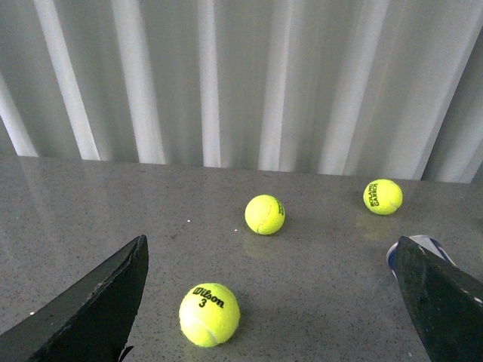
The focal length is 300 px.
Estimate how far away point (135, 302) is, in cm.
9.0
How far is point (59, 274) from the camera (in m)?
0.429
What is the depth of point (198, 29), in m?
0.567
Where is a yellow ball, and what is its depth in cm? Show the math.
Pixel: (208, 308)
Edges: (209, 283), (209, 346)
Span in pixels = 346 - 283 = 63 px
Physical span ≈ 6.6 cm
Distance from the camera = focal length · physical span / span in pixels = 300 · 6.6 / 63 = 31.4 cm
